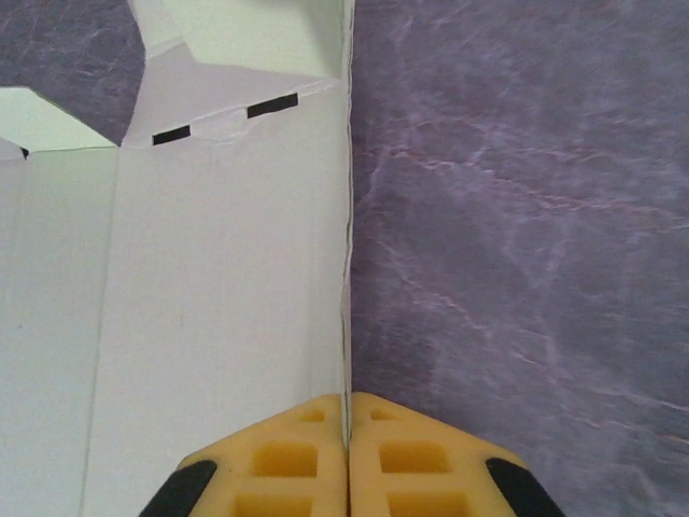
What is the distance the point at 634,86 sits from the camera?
0.511ft

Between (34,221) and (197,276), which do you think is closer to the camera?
(197,276)

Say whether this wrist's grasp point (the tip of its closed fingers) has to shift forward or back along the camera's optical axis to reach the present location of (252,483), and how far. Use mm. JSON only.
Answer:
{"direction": "back", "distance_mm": 34}

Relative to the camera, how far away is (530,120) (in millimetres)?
157

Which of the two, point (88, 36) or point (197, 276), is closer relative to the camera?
point (197, 276)

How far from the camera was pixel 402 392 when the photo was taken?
5.54 inches

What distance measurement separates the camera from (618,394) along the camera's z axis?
0.134 m

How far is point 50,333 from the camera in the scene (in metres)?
0.146

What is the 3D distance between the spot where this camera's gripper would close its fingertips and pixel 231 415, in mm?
45

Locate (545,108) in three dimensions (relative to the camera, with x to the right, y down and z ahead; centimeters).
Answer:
(7.4, -5.5, 15.7)

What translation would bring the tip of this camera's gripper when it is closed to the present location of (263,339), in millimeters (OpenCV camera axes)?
(-25, -11, 28)

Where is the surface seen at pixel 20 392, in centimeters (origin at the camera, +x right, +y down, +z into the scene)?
(-11.3, 4.7, 14.4)

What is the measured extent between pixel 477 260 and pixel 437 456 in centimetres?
8.9

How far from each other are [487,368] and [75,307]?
0.467 feet

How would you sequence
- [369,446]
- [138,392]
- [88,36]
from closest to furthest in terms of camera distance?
[369,446] < [138,392] < [88,36]

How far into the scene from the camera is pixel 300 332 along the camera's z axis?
0.118m

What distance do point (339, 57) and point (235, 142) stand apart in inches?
1.70

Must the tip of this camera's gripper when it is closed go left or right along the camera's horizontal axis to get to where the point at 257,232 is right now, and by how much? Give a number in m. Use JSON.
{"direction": "left", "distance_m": 0.028}

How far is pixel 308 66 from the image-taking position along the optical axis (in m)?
0.131

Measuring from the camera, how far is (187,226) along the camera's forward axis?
13.7 centimetres

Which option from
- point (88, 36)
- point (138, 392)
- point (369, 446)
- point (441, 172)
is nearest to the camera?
point (369, 446)

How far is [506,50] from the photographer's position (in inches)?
6.44

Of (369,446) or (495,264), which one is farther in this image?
(495,264)

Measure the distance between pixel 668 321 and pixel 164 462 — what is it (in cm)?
16.6

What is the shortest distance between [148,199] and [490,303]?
123 millimetres

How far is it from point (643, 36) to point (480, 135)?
2.92 inches

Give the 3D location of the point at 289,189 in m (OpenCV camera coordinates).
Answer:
(-0.018, -0.020, 0.129)
